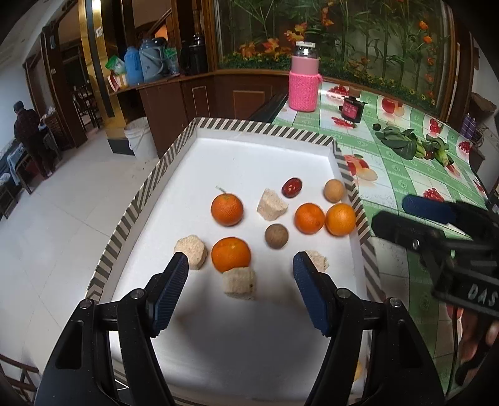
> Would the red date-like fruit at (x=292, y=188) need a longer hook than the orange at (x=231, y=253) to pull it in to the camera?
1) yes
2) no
1)
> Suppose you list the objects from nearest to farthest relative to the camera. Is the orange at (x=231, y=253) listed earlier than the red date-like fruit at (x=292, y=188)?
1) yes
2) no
1)
